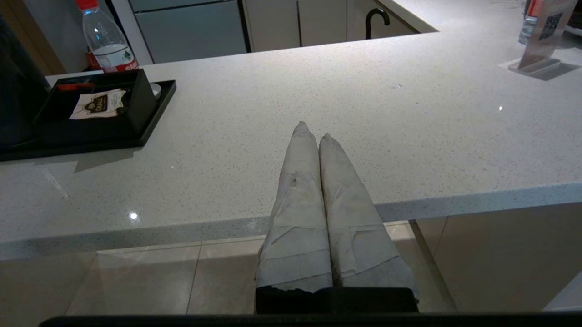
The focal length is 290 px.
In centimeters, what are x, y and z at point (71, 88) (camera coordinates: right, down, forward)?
(-40.9, -14.3, 53.7)

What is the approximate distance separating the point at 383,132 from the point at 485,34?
0.55m

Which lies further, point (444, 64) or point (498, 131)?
point (444, 64)

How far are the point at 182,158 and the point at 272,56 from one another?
0.43m

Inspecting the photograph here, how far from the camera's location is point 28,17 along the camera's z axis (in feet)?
8.05

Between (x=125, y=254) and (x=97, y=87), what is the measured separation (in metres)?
1.10

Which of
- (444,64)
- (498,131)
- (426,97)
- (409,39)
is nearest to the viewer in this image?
(498,131)

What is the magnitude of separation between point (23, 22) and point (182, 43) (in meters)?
1.66

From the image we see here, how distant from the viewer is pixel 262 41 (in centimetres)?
195.2

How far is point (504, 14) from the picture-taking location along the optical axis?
892 millimetres

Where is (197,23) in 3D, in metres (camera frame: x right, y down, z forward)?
(-0.590, -0.876, 1.801)

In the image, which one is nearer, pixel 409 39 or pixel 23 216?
pixel 23 216

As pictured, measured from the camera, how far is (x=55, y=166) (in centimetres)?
49.4

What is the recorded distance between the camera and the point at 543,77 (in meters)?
0.58

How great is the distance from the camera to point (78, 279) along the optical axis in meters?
1.27

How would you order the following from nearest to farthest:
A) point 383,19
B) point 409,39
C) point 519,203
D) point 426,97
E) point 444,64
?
point 519,203 < point 426,97 < point 444,64 < point 409,39 < point 383,19

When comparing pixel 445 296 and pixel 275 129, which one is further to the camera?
pixel 445 296

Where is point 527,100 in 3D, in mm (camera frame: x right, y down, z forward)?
(416, -117, 523)

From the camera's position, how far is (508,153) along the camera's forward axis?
1.393 ft

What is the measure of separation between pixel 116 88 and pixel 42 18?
9.927 feet

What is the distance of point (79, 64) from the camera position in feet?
9.91

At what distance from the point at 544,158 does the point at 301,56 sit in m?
0.56

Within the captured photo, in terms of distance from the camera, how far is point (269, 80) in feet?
2.20
